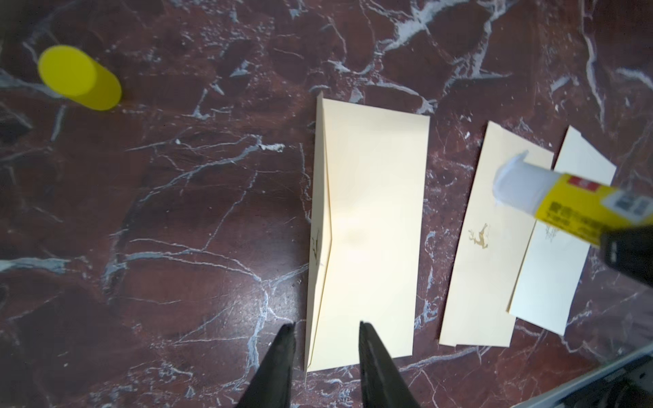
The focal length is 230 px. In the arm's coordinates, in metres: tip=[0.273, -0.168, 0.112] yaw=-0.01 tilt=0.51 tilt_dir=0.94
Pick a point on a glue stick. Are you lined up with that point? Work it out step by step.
Glue stick: at (564, 199)
Going straight down, the gripper lands at: (288, 262)
Error right in the image ≈ 0.110 m
Error up in the image ≈ 0.051 m
Image right, in the arm's axes = (cos(yaw), sin(yaw)) = (cos(-0.01), sin(-0.01)) = (1.000, -0.010)
Image up, in the arm's axes = (-sin(yaw), cos(yaw)) = (0.010, 1.000)
Move = error right × image right + error up × image up = 0.110 × (1.000, -0.010) + 0.051 × (0.010, 1.000) = (0.111, 0.050) m
Goal = tip + move = (0.273, -0.168) + (0.111, 0.050) = (0.384, -0.118) m
Distance to move = √(0.111² + 0.050²) = 0.122 m
Lined up (within 0.02 m)? 0.122 ≥ 0.02, so no
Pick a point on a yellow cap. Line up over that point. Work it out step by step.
Yellow cap: at (80, 78)
Going straight down, the gripper lands at: (288, 262)
Error right in the image ≈ -0.117 m
Error up in the image ≈ 0.113 m
Image right, in the arm's axes = (cos(yaw), sin(yaw)) = (cos(-0.01), sin(-0.01)) = (1.000, -0.010)
Image up, in the arm's axes = (-sin(yaw), cos(yaw)) = (0.010, 1.000)
Move = error right × image right + error up × image up = -0.117 × (1.000, -0.010) + 0.113 × (0.010, 1.000) = (-0.116, 0.114) m
Goal = tip + move = (0.273, -0.168) + (-0.116, 0.114) = (0.157, -0.054) m
Distance to move = √((-0.116)² + 0.114²) = 0.163 m
Lined up before moving (within 0.02 m)? 0.163 ≥ 0.02, so no
